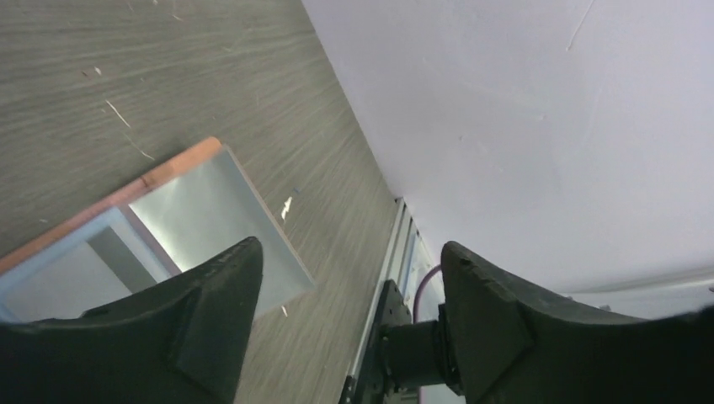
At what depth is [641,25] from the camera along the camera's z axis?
1.497 ft

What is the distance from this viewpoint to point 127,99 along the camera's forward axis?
0.684 feet

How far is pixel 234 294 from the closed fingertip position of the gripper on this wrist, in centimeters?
5.2

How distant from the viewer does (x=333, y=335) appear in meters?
0.327

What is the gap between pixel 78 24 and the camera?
195 mm

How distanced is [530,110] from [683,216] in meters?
0.293

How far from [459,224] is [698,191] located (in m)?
0.346

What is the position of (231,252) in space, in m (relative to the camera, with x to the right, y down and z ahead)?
(-0.043, 0.016, 0.123)

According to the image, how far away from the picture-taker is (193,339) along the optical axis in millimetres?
86

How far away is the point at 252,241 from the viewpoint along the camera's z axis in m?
0.142

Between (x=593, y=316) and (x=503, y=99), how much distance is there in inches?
20.70

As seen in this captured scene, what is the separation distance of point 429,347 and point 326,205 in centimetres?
17.6

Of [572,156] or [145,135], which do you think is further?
[572,156]

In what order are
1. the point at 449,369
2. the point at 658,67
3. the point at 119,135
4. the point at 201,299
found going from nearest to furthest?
the point at 201,299 → the point at 119,135 → the point at 449,369 → the point at 658,67

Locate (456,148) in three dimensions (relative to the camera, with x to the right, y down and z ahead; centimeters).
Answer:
(16.0, -8.9, 58.1)

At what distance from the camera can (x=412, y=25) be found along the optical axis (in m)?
0.510

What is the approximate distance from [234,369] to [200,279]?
36 mm

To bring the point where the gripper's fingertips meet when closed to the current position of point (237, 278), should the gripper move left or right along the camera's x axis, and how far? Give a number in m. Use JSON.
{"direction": "left", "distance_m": 0.036}

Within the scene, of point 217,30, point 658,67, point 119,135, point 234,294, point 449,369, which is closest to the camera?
point 234,294

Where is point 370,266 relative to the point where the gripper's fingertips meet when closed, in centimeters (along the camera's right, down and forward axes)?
(1.9, 5.7, 29.1)

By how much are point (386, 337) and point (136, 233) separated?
0.277 m

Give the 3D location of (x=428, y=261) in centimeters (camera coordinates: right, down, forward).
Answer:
(13.0, 10.4, 66.3)

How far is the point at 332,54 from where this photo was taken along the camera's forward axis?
544 mm

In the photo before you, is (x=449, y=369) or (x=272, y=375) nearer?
(x=272, y=375)

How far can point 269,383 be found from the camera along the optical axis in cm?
24.0

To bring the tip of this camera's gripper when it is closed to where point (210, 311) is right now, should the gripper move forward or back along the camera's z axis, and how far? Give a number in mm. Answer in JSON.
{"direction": "back", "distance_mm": 54}

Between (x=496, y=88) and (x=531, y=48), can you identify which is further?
(x=496, y=88)
